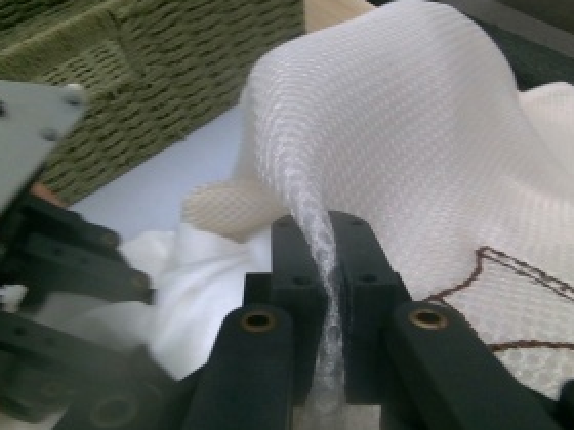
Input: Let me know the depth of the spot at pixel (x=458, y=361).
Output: From the viewpoint of this photo, the spot at pixel (x=458, y=361) is 0.06 m away.
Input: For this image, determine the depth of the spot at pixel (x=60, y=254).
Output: The camera is separated from the spot at pixel (x=60, y=254) by 0.17 m.
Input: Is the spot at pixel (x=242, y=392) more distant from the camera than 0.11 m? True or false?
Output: False
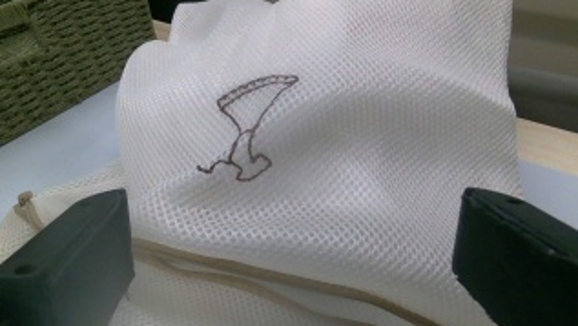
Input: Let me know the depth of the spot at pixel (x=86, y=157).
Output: From the viewpoint of this photo, the spot at pixel (x=86, y=157) is 0.37 m away.
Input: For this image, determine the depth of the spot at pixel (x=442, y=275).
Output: The camera is separated from the spot at pixel (x=442, y=275) by 0.20 m.
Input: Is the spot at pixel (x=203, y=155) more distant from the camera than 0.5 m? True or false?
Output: False
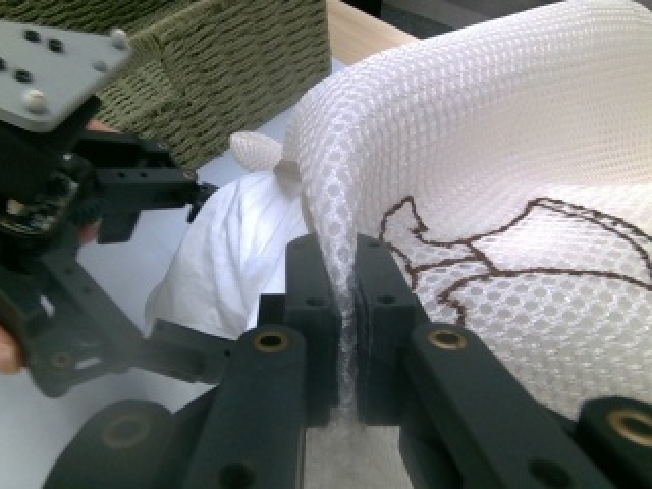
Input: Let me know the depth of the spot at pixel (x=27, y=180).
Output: From the viewpoint of this photo, the spot at pixel (x=27, y=180) is 0.14 m away.
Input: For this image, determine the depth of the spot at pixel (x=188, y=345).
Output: The camera is separated from the spot at pixel (x=188, y=345) by 0.16 m.
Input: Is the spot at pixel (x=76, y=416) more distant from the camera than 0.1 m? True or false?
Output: True
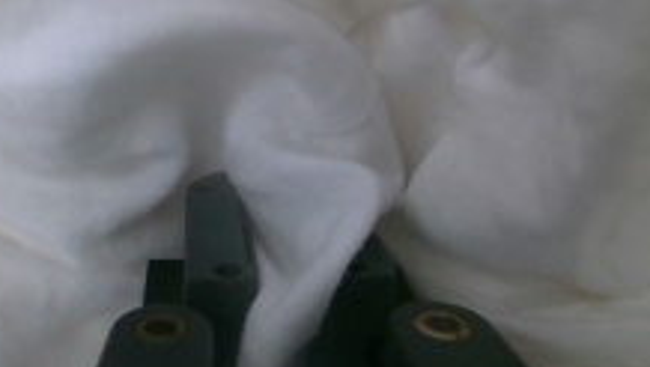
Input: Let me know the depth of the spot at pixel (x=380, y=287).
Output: From the viewpoint of this photo, the spot at pixel (x=380, y=287) is 0.08 m away.
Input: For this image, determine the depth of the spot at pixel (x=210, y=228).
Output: The camera is separated from the spot at pixel (x=210, y=228) by 0.09 m.
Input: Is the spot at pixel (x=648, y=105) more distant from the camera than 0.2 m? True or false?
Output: False
